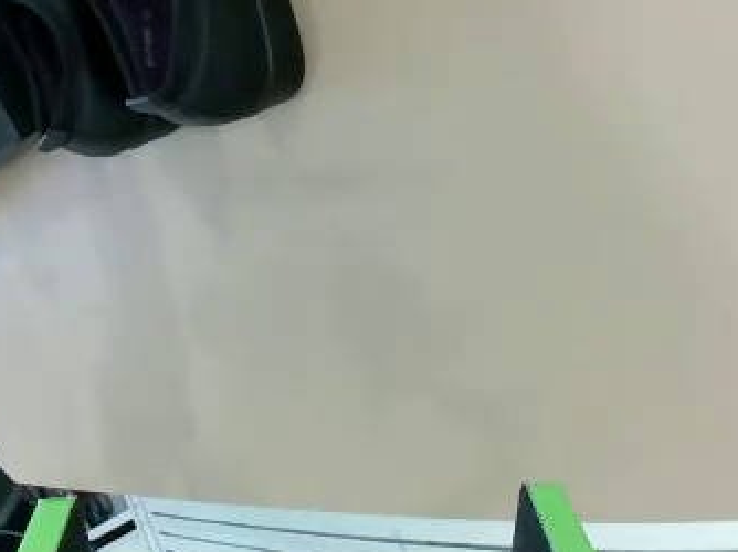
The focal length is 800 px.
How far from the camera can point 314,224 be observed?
0.495 metres

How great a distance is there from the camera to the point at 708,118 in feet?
1.069

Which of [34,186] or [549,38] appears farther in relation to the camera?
[34,186]

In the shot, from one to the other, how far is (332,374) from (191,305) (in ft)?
0.466

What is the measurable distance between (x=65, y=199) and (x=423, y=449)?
1.299 feet

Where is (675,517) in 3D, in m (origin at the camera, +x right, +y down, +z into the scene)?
(0.163, 0.126, 0.392)

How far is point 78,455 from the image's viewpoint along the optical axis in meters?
0.826

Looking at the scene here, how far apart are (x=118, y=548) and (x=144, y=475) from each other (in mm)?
585

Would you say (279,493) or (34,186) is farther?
(34,186)

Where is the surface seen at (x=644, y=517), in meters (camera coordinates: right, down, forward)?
(0.150, 0.129, 0.405)

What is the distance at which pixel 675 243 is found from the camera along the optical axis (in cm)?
35.3

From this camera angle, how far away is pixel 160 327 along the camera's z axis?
641 mm

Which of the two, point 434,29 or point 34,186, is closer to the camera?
point 434,29

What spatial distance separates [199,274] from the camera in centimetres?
58.4

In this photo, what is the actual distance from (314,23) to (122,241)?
28.5cm

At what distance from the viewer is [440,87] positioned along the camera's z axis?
40.8cm

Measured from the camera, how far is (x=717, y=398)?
0.360 meters

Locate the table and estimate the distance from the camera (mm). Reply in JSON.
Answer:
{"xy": [599, 177], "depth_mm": 367}
